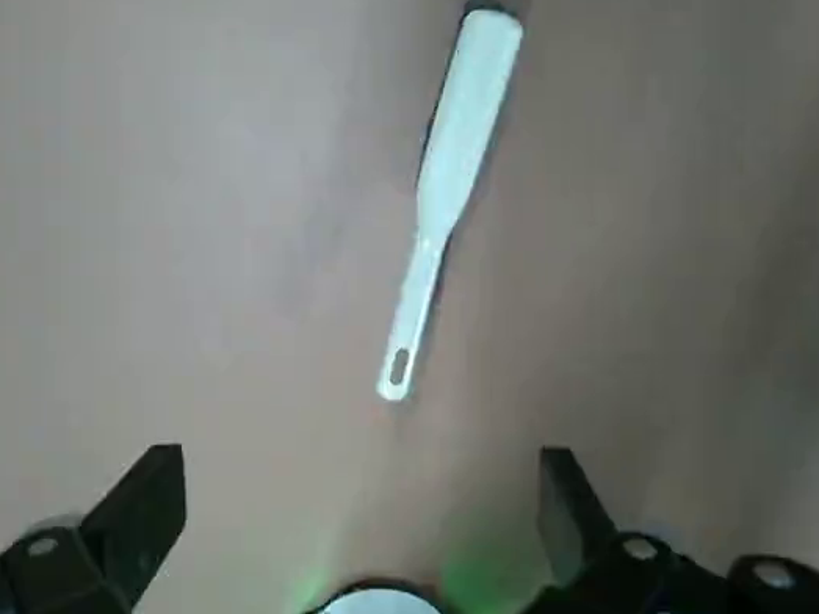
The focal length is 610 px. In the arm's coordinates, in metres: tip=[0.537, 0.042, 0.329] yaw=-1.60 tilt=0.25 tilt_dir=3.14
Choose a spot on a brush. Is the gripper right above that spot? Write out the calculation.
Brush: at (440, 188)
Going straight down, the gripper lands at: (390, 164)
Offset right in the picture ≈ 0.035 m
Offset up in the picture ≈ -0.007 m
Picture right, in the arm's axes = (cos(yaw), sin(yaw)) = (cos(-1.60), sin(-1.60)) = (-0.029, -1.000)
Picture up, in the arm's axes = (-sin(yaw), cos(yaw)) = (1.000, -0.029)
Move = offset right × picture right + offset up × picture up = 0.035 × (-0.029, -1.000) + (-0.007) × (1.000, -0.029) = (-0.008, -0.035) m
New position = tip + move = (0.537, 0.042) + (-0.008, -0.035) = (0.529, 0.007) m
Length of the move = √((-0.008)² + (-0.035)²) = 0.036 m
Lined up (within 0.02 m)? 0.036 ≥ 0.02, so no
